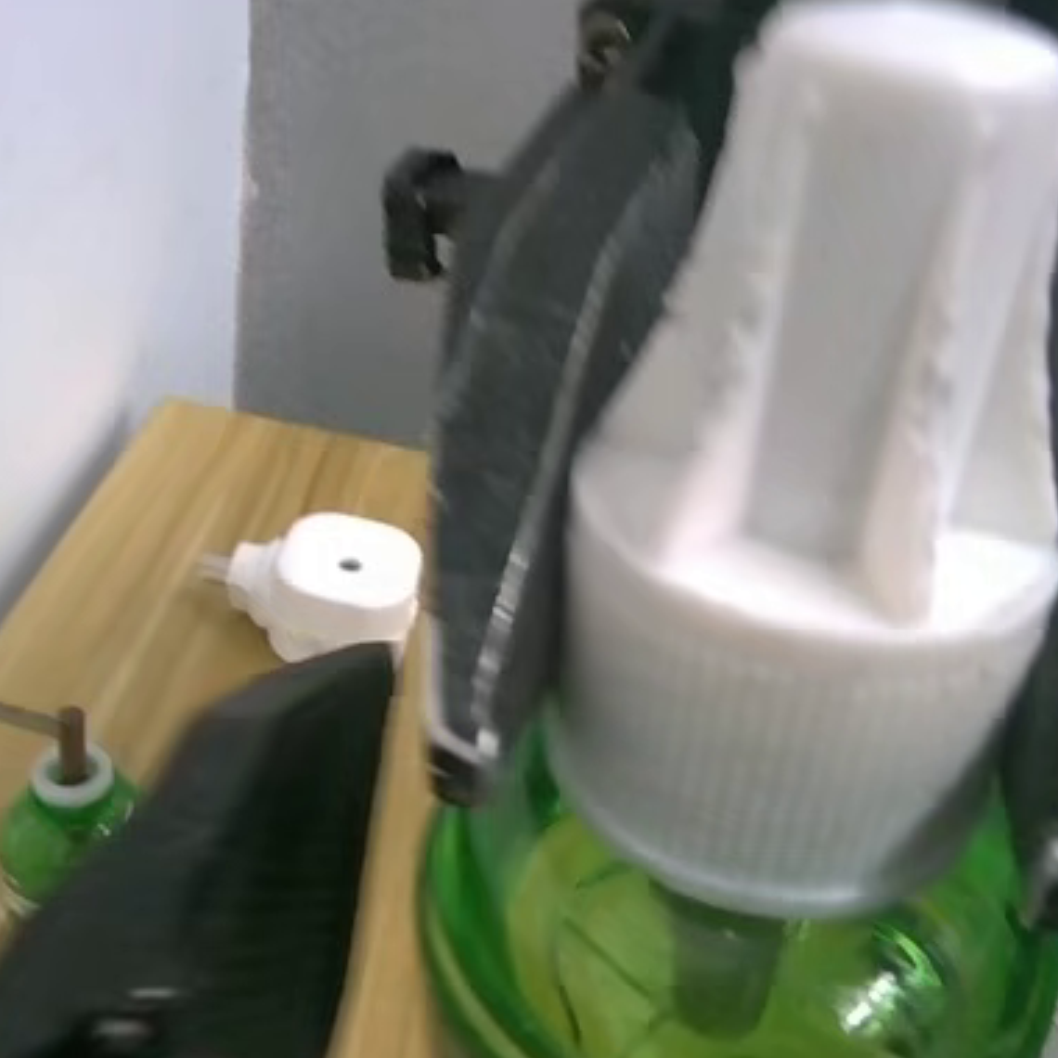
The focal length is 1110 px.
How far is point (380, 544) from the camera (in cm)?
44.9
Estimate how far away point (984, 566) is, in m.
0.062
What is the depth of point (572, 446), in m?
0.070
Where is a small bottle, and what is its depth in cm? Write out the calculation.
Pixel: (51, 822)
Edge pixels: (4, 868), (110, 762)
Span in the image = sqrt((110 - 4)^2 + (868 - 762)^2) = 150 px
True span ≈ 4.4 cm
Depth = focal length * true span / span in the image = 1110 * 4.4 / 150 = 32.6 cm
